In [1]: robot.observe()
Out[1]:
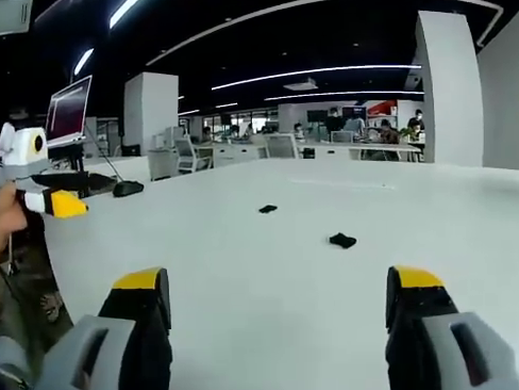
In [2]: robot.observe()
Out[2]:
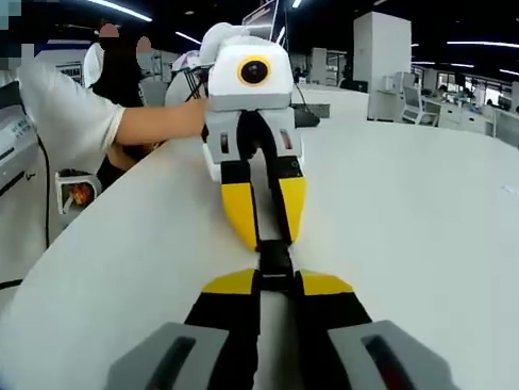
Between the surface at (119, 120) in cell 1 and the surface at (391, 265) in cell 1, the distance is 6.20 m.
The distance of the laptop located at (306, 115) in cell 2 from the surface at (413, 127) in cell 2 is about 0.37 m.
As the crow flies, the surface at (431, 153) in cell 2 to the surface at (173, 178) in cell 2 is 0.45 m.
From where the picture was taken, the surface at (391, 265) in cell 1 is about 0.20 m away.
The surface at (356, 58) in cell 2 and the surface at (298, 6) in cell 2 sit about 1.90 m from each other.
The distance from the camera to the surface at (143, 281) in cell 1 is 0.09 m.
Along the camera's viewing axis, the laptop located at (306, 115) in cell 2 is 0.49 m out.
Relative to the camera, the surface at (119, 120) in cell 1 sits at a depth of 4.74 m.
